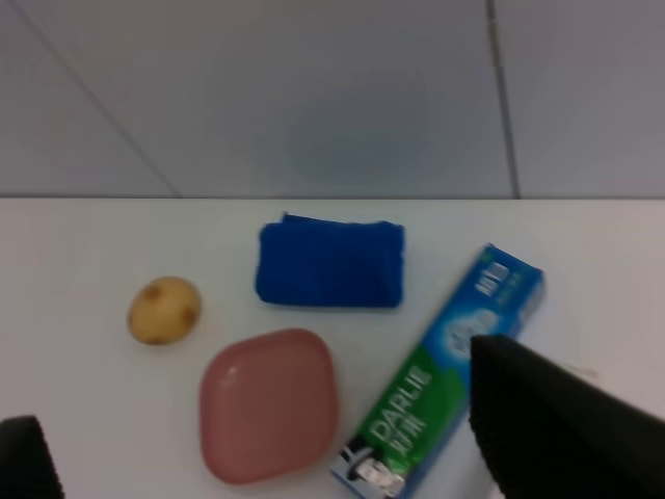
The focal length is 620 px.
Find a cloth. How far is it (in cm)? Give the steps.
Position in the image: (317, 262)
Endpoints: (259, 256), (402, 268)
Apparent size = sqrt((402 - 259)**2 + (268 - 256)**2) = 144 px
Physical size ~ 15.0 cm
Distance from the camera = focal length * physical size / apparent size = 620 * 15.0 / 144 = 64.6 cm
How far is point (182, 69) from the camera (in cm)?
56.8
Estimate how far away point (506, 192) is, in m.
0.659
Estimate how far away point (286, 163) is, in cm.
68.4
